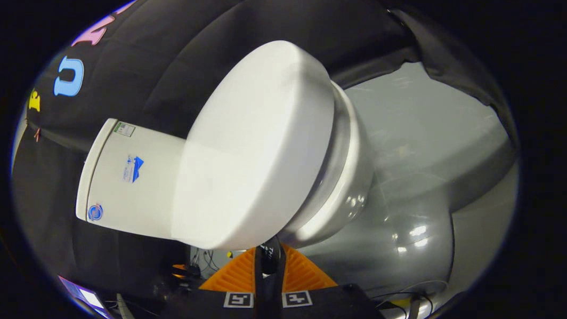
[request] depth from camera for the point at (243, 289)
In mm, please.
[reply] 66 millimetres.
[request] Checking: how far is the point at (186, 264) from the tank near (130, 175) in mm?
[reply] 1085 millimetres.
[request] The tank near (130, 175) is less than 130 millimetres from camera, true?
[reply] Nope.
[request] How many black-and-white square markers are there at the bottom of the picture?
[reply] Two
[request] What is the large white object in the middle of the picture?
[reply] It is a toilet with its lid closed.
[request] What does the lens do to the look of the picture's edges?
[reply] The fisheye lens curves the view and leaves the corners black.
